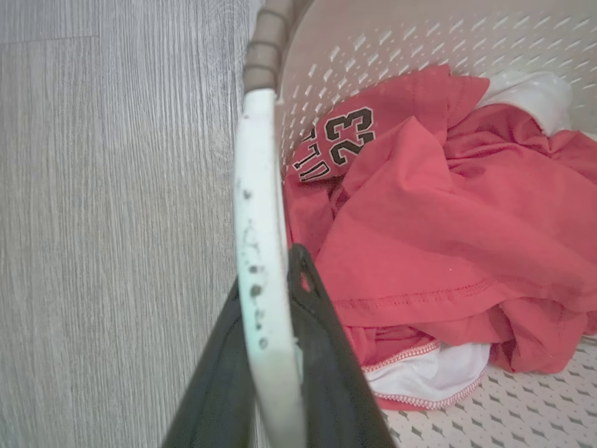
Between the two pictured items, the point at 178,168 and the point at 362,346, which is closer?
the point at 362,346

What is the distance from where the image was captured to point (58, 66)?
22.7 cm

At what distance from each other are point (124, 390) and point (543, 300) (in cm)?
28.9

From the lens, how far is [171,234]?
23.4 centimetres

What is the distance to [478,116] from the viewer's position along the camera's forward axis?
0.638 feet

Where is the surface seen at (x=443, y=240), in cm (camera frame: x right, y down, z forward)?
(7.5, 0.8, 16.0)

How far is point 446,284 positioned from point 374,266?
4.0cm

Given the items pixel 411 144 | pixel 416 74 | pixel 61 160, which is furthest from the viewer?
pixel 61 160

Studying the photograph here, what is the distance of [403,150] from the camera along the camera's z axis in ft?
0.490

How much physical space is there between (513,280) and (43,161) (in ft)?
1.084

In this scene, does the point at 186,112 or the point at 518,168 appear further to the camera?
the point at 186,112

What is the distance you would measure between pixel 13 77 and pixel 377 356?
33.8 centimetres

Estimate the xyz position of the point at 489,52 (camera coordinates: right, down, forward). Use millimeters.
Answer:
(117, -105, 182)

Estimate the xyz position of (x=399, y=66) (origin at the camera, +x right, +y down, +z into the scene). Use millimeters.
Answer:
(59, -92, 174)

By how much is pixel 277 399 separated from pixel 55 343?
0.243 metres

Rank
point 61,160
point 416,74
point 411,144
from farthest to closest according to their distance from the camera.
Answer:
point 61,160 → point 416,74 → point 411,144

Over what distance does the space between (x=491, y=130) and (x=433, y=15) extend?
8.6 centimetres

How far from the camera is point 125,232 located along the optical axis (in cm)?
22.9

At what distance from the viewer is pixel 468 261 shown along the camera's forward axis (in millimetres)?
166

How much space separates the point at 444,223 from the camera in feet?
0.505

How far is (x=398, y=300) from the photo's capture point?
16.5cm

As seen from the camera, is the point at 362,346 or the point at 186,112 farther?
the point at 186,112

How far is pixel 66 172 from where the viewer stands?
0.224 metres
